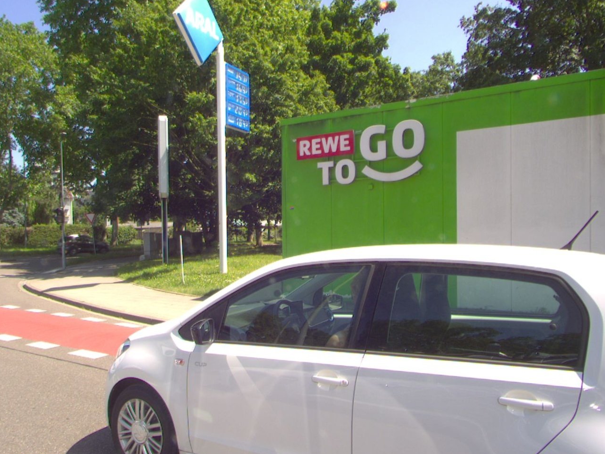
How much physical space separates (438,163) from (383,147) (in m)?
1.05

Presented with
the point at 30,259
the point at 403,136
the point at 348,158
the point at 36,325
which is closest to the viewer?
the point at 36,325

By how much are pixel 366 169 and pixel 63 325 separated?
6.35 meters

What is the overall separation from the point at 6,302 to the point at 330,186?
826cm

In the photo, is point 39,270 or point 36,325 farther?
point 39,270

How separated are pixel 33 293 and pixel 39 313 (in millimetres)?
4323

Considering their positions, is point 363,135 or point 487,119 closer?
point 487,119

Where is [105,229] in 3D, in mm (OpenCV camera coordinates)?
(-27784, 270, 63508)

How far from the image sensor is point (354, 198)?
31.4 ft

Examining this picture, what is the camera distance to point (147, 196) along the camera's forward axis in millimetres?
24252

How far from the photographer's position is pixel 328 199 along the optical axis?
9.85m

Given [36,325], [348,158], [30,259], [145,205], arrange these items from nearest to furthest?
[36,325] < [348,158] < [145,205] < [30,259]

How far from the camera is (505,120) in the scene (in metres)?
8.36

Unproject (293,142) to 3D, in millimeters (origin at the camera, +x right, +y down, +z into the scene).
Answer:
(-197, -1769, 10207)

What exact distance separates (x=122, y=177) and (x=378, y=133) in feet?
51.2

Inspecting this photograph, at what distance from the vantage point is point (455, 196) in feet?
28.6

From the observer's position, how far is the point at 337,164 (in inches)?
383

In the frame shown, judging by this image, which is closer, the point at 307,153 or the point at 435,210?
the point at 435,210

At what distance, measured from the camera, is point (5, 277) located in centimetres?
1788

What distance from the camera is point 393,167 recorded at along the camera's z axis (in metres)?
9.21

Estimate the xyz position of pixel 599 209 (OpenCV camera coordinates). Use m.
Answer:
(4.61, -0.25, 7.77)

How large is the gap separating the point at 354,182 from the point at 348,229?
92 centimetres

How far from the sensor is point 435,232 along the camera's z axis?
8864mm
